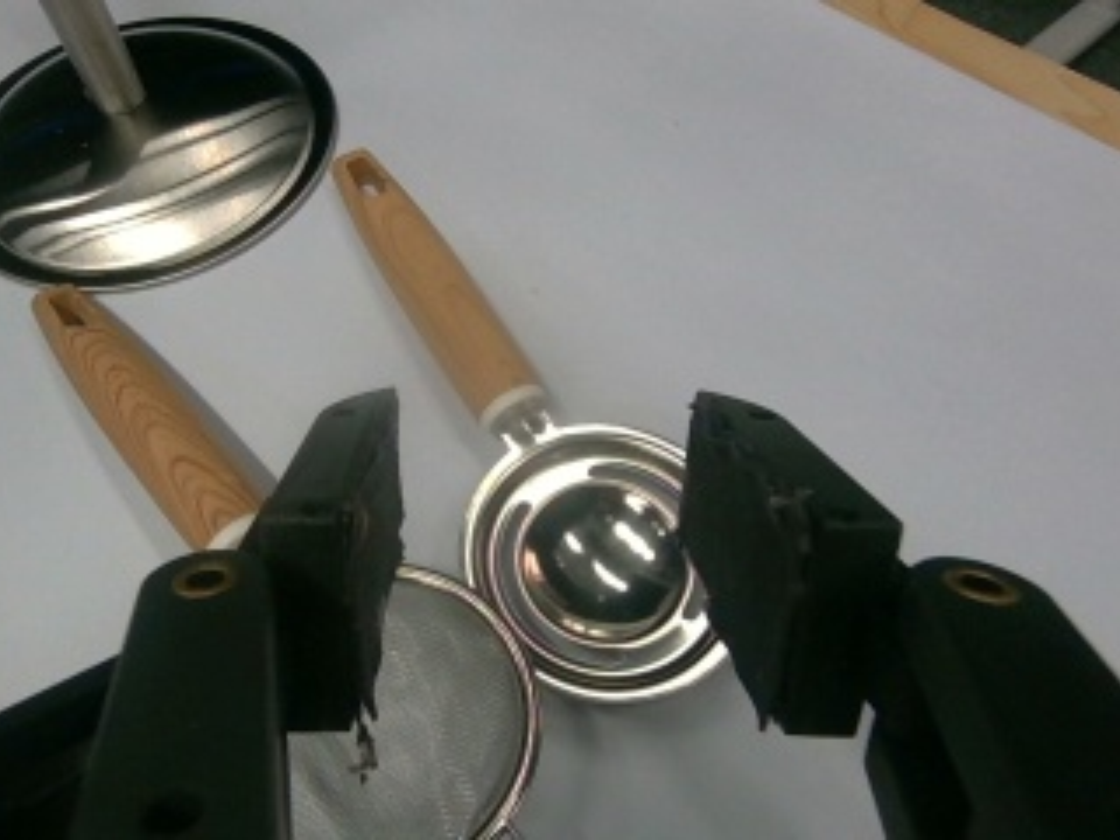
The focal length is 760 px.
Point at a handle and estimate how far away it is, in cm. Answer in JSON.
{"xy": [204, 495], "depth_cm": 18.7}
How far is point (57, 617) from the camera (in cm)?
20.1
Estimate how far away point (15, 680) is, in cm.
19.3
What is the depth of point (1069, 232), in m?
0.251
